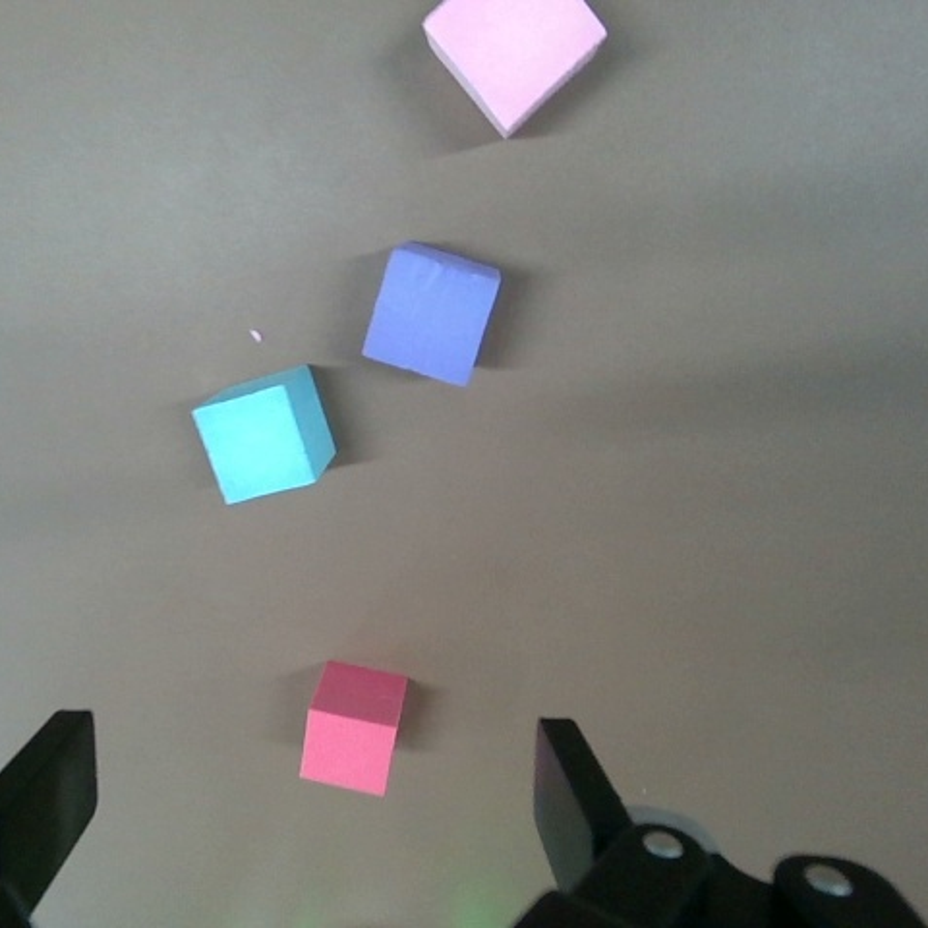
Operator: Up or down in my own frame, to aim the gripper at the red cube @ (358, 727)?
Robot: Down.
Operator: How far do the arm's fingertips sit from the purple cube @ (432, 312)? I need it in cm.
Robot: ~27.9 cm.
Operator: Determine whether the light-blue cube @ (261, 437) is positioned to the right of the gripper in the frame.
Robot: Nope.
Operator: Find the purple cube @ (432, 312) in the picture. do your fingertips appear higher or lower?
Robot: Lower.
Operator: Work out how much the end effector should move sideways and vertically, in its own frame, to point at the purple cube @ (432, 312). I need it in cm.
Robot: 4.6 cm to the right, 12.6 cm up.
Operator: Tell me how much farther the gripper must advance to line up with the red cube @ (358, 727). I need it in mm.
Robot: ~325 mm.
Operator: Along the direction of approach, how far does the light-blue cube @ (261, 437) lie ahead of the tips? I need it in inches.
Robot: ~11.0 in.
